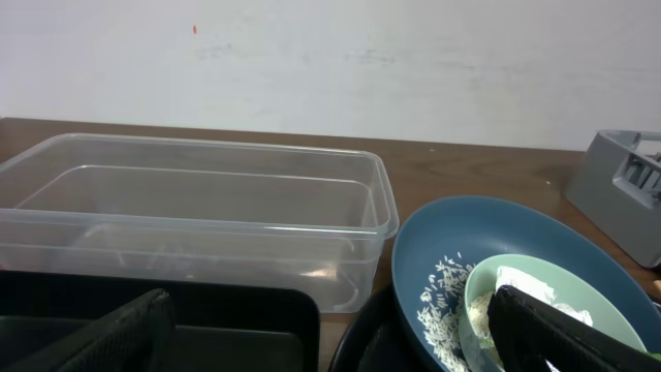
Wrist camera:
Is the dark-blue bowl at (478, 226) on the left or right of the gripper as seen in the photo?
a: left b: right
b
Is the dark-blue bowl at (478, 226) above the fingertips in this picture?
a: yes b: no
a
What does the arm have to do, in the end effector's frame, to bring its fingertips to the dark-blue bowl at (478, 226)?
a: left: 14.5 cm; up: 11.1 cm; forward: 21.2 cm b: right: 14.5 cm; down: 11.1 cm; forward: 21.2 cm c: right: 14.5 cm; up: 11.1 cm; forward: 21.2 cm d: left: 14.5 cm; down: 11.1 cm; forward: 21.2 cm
b
